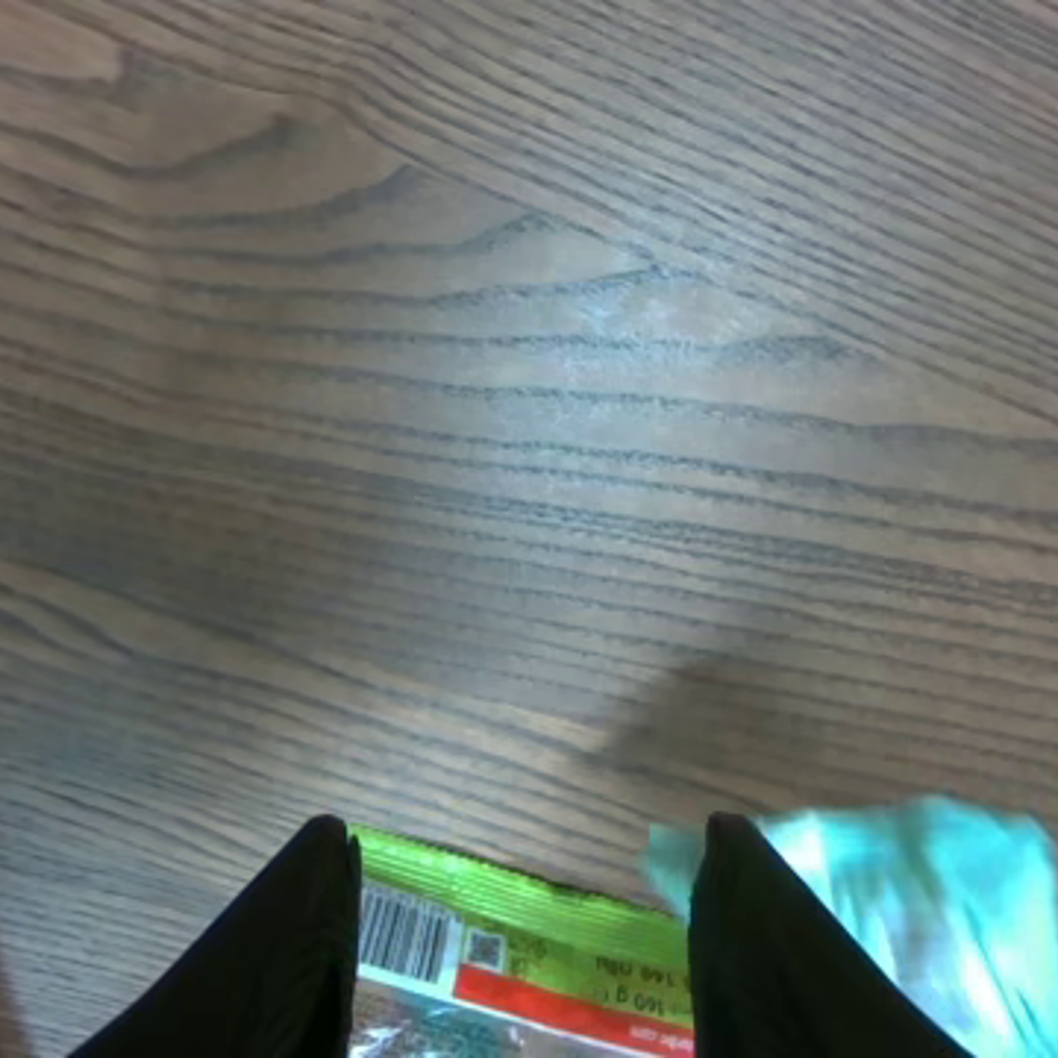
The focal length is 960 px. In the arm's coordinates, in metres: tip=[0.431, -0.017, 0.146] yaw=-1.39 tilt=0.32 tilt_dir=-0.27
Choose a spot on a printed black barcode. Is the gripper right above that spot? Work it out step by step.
Printed black barcode: at (407, 927)
Spot straight below the gripper: (422, 563)
Error right in the picture ≈ -0.005 m
Error up in the picture ≈ -0.091 m
Picture right, in the arm's axes = (cos(yaw), sin(yaw)) = (cos(-1.39), sin(-1.39)) = (0.180, -0.984)
Picture up, in the arm's axes = (-sin(yaw), cos(yaw)) = (0.984, 0.180)
Move = error right × picture right + error up × picture up = -0.005 × (0.180, -0.984) + (-0.091) × (0.984, 0.180) = (-0.090, -0.011) m
Goal = tip + move = (0.431, -0.017) + (-0.090, -0.011) = (0.341, -0.028) m
Distance to move = √((-0.090)² + (-0.011)²) = 0.091 m
Lined up (within 0.02 m)? 0.091 ≥ 0.02, so no
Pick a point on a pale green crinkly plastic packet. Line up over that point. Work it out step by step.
Pale green crinkly plastic packet: at (930, 871)
Spot straight below the gripper: (422, 563)
Error right in the picture ≈ 0.147 m
Error up in the picture ≈ -0.094 m
Picture right, in the arm's axes = (cos(yaw), sin(yaw)) = (cos(-1.39), sin(-1.39)) = (0.180, -0.984)
Picture up, in the arm's axes = (-sin(yaw), cos(yaw)) = (0.984, 0.180)
Move = error right × picture right + error up × picture up = 0.147 × (0.180, -0.984) + (-0.094) × (0.984, 0.180) = (-0.066, -0.162) m
Goal = tip + move = (0.431, -0.017) + (-0.066, -0.162) = (0.365, -0.179) m
Distance to move = √((-0.066)² + (-0.162)²) = 0.175 m
Already lined up (within 0.02 m)? 0.175 ≥ 0.02, so no
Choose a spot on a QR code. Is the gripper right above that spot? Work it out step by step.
QR code: at (486, 953)
Spot straight below the gripper: (422, 563)
Error right in the picture ≈ 0.015 m
Error up in the picture ≈ -0.099 m
Picture right, in the arm's axes = (cos(yaw), sin(yaw)) = (cos(-1.39), sin(-1.39)) = (0.180, -0.984)
Picture up, in the arm's axes = (-sin(yaw), cos(yaw)) = (0.984, 0.180)
Move = error right × picture right + error up × picture up = 0.015 × (0.180, -0.984) + (-0.099) × (0.984, 0.180) = (-0.095, -0.033) m
Goal = tip + move = (0.431, -0.017) + (-0.095, -0.033) = (0.336, -0.050) m
Distance to move = √((-0.095)² + (-0.033)²) = 0.101 m
Lined up (within 0.02 m)? 0.101 ≥ 0.02, so no
